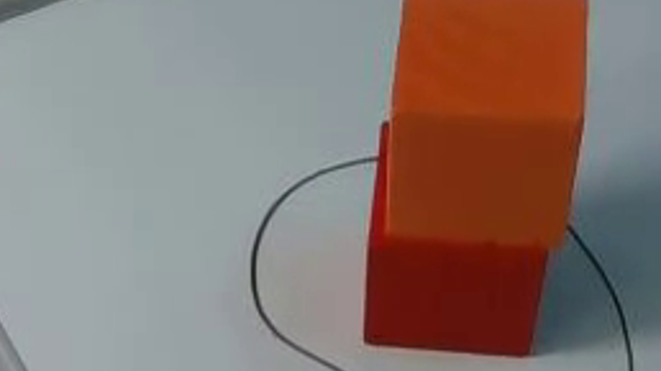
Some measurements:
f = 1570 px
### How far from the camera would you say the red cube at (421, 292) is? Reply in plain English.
The red cube at (421, 292) lies at roughly 45.6 cm from the camera.

